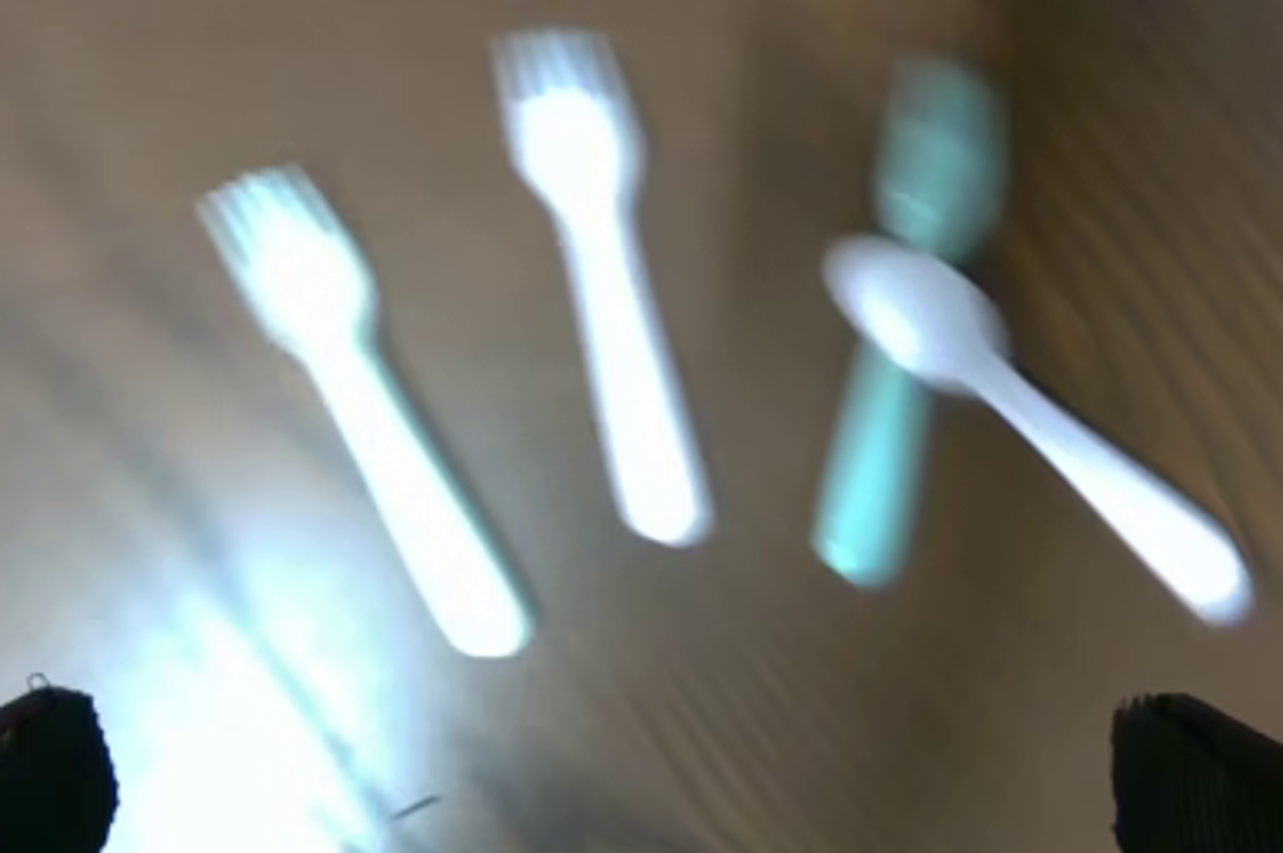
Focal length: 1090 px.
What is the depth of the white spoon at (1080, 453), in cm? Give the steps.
Actual span ≈ 17.0 cm
Endpoints: (843, 242), (1249, 603)
Apparent span = √((1249 − 843)² + (603 − 242)²) = 543 px
Distance = focal length × actual span ÷ apparent span = 1090 × 17.0 ÷ 543 = 34.1 cm
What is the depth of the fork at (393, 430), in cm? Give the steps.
Actual span ≈ 16.7 cm
Endpoints: (244, 177), (521, 648)
Apparent span = √((521 − 244)² + (648 − 177)²) = 546 px
Distance = focal length × actual span ÷ apparent span = 1090 × 16.7 ÷ 546 = 33.3 cm
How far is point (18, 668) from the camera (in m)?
0.330
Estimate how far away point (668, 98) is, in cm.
33.2
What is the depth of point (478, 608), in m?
0.331
